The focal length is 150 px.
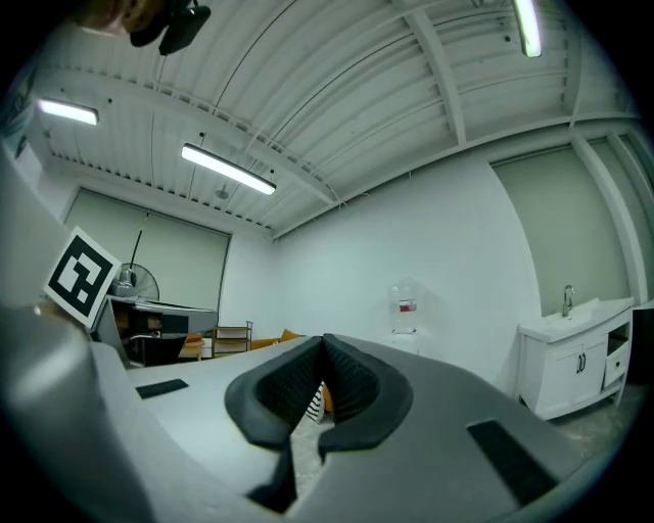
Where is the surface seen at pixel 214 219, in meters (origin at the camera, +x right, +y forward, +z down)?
(-2.262, 2.644, -0.836)

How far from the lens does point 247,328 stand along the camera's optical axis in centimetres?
257.6

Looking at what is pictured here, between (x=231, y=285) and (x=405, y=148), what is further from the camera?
(x=231, y=285)

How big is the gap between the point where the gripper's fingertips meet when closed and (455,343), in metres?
1.66

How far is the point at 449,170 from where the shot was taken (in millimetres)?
1387

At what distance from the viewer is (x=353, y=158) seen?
1.75 meters

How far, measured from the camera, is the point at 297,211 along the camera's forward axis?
9.514 ft

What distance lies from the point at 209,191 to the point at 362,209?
2.56m

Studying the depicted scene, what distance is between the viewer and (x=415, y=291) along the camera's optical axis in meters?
1.27

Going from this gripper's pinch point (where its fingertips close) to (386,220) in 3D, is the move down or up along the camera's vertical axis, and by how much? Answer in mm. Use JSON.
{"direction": "up", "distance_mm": 566}

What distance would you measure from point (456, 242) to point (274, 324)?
3253 millimetres

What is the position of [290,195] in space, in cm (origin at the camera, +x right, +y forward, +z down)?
(-60.4, 243.0, -108.8)

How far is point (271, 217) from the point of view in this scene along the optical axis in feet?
9.95

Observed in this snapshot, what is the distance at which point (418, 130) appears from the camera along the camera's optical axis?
125.9 cm

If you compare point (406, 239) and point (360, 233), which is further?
point (360, 233)

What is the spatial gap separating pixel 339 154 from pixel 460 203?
4.894 ft

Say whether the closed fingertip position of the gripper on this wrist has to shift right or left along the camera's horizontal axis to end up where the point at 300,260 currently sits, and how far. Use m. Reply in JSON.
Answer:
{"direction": "left", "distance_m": 0.472}

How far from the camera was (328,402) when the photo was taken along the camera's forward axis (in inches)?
41.95

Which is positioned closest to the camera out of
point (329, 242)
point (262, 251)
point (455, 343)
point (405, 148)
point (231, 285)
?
point (455, 343)

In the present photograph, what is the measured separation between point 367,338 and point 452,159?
239.5 cm

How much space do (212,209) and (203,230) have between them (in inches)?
17.38

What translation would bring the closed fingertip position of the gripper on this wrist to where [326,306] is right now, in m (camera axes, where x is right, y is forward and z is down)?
(0.000, 2.063, 0.613)

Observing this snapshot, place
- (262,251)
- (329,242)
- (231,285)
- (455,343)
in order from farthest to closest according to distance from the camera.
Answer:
(262,251), (231,285), (329,242), (455,343)

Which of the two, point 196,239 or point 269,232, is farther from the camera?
point 269,232

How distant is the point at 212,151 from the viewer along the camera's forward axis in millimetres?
1451

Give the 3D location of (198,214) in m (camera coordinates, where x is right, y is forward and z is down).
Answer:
(-2.481, 2.422, -0.907)

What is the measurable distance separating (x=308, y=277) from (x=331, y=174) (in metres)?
1.65
